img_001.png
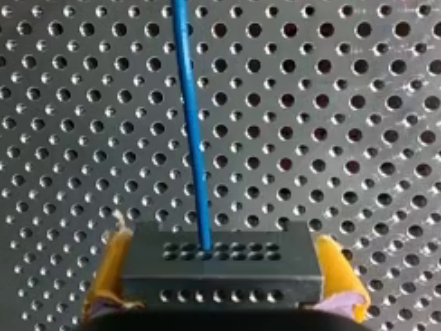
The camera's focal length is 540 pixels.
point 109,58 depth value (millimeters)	331
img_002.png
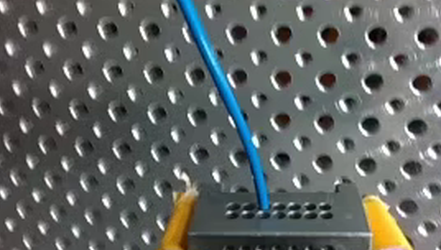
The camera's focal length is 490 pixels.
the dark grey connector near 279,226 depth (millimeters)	109
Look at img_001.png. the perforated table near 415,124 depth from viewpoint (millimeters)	316
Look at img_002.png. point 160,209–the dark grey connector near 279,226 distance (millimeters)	159
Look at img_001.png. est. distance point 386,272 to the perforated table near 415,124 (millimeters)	99
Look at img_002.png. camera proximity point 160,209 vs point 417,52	point 417,52
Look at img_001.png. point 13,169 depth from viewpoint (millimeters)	368
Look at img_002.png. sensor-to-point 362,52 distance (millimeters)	208
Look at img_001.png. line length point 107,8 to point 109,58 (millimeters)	29
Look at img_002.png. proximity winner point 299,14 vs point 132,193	point 299,14
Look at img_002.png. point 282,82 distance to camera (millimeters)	225
